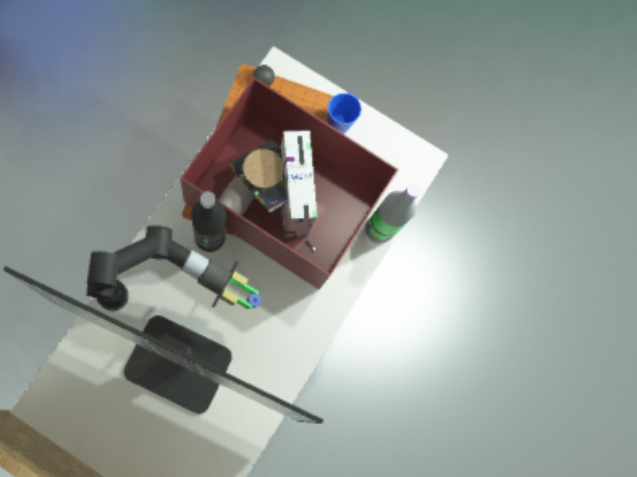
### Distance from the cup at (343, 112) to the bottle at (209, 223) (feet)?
Close to 1.7 ft.

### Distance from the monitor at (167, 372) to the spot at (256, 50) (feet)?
Close to 4.7 ft.

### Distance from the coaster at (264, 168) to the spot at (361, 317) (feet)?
Close to 3.0 ft.

